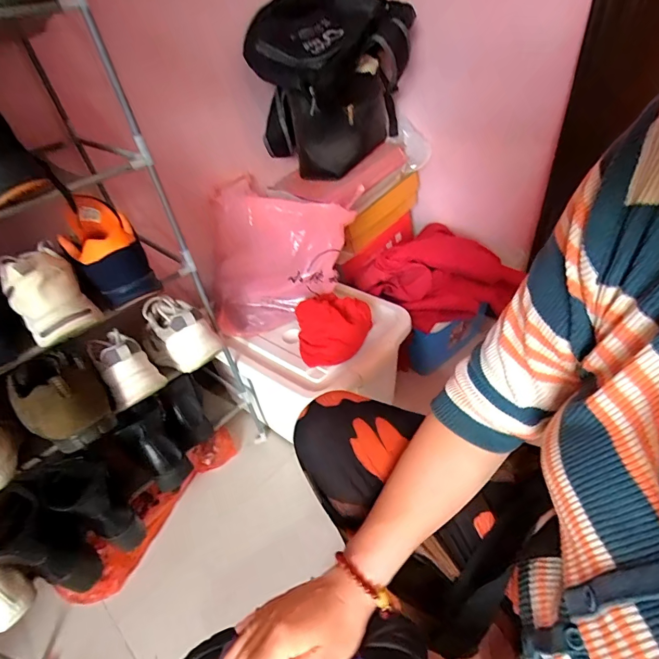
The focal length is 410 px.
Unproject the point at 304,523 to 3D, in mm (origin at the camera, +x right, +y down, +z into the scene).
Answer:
(-53, 410, 860)

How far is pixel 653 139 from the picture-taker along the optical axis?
0.21 metres

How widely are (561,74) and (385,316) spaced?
4.005 feet

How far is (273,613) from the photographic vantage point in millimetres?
374

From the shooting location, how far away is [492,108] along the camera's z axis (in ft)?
4.52

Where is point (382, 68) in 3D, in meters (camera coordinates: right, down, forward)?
(0.122, -0.597, 0.930)

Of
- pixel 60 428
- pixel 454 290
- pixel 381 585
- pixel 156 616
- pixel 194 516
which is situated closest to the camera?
pixel 381 585

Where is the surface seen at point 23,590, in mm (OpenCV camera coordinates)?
(-440, 375, 585)

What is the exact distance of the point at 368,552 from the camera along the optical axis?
0.38 m

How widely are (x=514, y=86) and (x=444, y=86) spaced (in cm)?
32.9

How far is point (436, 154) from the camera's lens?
1276mm

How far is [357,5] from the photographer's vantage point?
915mm

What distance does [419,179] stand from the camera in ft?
4.01

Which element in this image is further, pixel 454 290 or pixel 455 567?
pixel 454 290

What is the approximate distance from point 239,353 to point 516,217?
123.5 centimetres

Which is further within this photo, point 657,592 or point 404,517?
point 404,517

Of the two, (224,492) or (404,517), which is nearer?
(404,517)

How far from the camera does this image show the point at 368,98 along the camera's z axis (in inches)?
37.60

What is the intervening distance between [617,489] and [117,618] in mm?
866

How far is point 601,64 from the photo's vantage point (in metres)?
0.79

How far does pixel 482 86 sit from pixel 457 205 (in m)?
0.38

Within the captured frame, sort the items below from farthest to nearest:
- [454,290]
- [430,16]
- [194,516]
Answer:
[430,16]
[454,290]
[194,516]

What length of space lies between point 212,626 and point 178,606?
7.4cm
